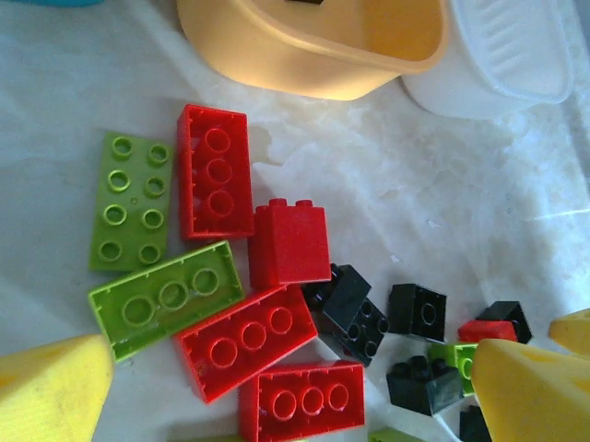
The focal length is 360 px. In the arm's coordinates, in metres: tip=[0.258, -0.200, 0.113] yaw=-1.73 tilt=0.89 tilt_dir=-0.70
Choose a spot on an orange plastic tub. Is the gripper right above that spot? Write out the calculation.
Orange plastic tub: pixel (336, 50)
Where the gripper would land: (195, 342)
Error right in the picture ≈ 0.039 m
Error up in the picture ≈ 0.133 m
Picture right, in the arm's axes = (cos(yaw), sin(yaw)) = (cos(-1.73), sin(-1.73)) = (-0.159, -0.987)
Picture up, in the arm's axes = (-sin(yaw), cos(yaw)) = (0.987, -0.159)
Move = error right · picture right + error up · picture up = 0.039 · (-0.159, -0.987) + 0.133 · (0.987, -0.159) = (0.125, -0.060) m
New position = tip + move = (0.258, -0.200) + (0.125, -0.060) = (0.383, -0.260) m
Length of the move = √(0.125² + (-0.060)²) = 0.139 m
Lined up (within 0.02 m)? 0.139 ≥ 0.02, so no
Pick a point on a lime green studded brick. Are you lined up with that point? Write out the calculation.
Lime green studded brick: pixel (130, 235)
Where the gripper would land: (195, 342)
Error right in the picture ≈ -0.031 m
Error up in the picture ≈ 0.046 m
Picture right, in the arm's axes = (cos(yaw), sin(yaw)) = (cos(-1.73), sin(-1.73)) = (-0.159, -0.987)
Picture up, in the arm's axes = (-sin(yaw), cos(yaw)) = (0.987, -0.159)
Move = error right · picture right + error up · picture up = -0.031 · (-0.159, -0.987) + 0.046 · (0.987, -0.159) = (0.050, 0.023) m
New position = tip + move = (0.258, -0.200) + (0.050, 0.023) = (0.308, -0.177) m
Length of the move = √(0.050² + 0.023²) = 0.055 m
Lined up (within 0.02 m)? 0.055 ≥ 0.02, so no
